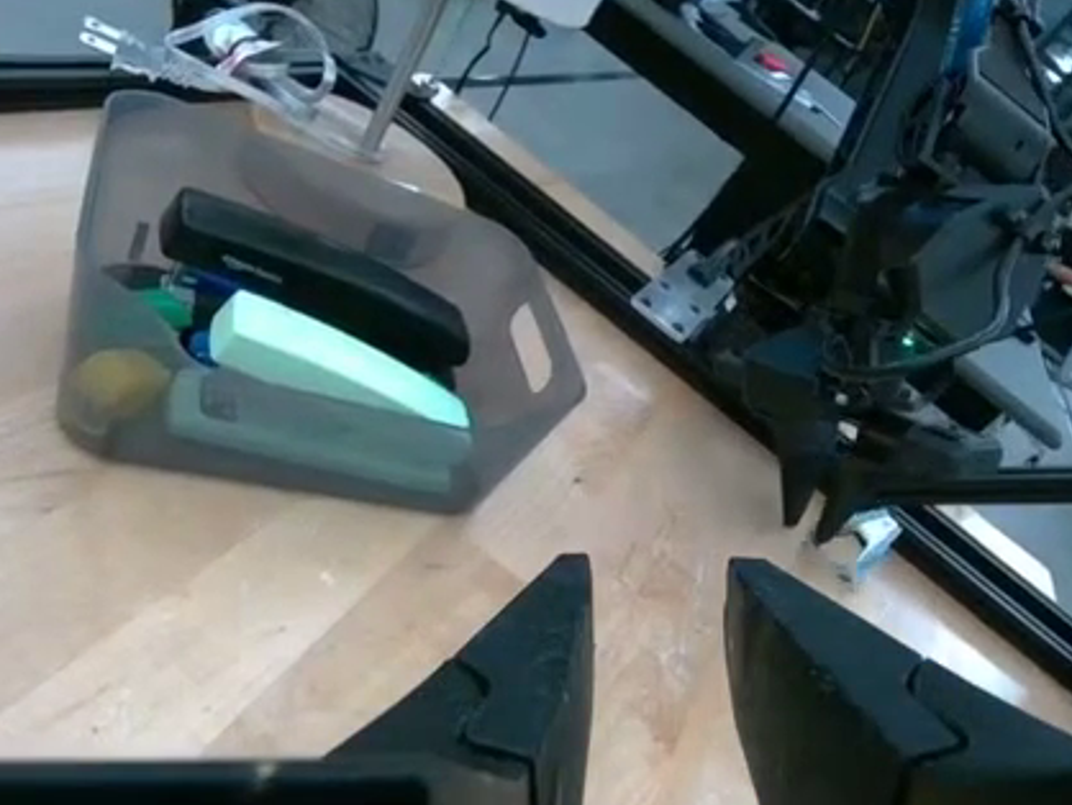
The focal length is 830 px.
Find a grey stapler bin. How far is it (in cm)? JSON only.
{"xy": [155, 411], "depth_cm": 29.9}
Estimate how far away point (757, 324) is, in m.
0.609
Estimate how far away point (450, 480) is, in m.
0.367
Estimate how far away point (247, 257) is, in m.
0.340
